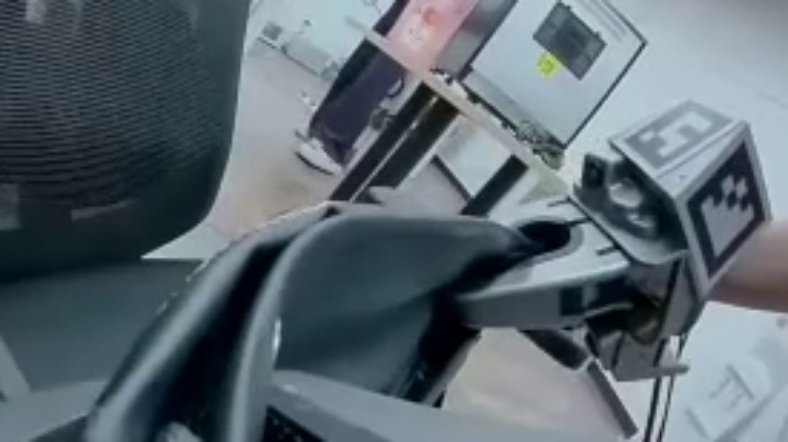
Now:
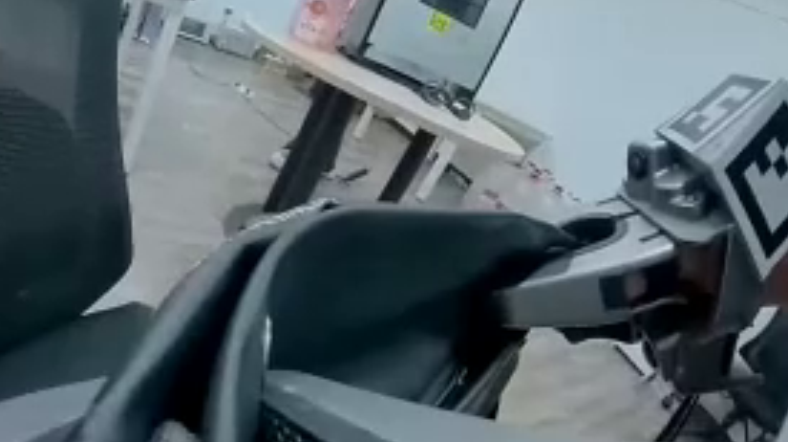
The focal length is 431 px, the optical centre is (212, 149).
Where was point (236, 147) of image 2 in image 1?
[295, 153]
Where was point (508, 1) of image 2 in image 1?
[618, 60]
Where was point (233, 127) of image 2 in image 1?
[294, 134]
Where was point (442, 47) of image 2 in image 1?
[545, 90]
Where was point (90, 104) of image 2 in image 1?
[214, 17]
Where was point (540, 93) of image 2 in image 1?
hidden
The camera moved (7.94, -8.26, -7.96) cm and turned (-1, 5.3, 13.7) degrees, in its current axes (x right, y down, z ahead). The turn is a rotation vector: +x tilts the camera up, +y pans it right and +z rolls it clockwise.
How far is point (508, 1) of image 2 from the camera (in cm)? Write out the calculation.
Same point in image 1: (618, 60)
Lens distortion: too large to triangulate
Depth ≈ 114.9 cm
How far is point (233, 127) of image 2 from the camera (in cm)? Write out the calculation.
Same point in image 1: (294, 134)
Lens distortion: small
Corrected for the turn = (294, 134) rotated by (1, -5.3, -13.7) degrees = (247, 113)
Parallax in x = 247 - 233 = 14 px
Pixels from centre = 247 - 212 = 35 px
Depth = (focal length · move right - pixels from centre · move ahead) / parallax = (431 · 7.94 - 35 · (-7.96)) / 14 = (3422.14 - (-278.6)) / 14 = 3700.74 / 14 = 264.3 cm
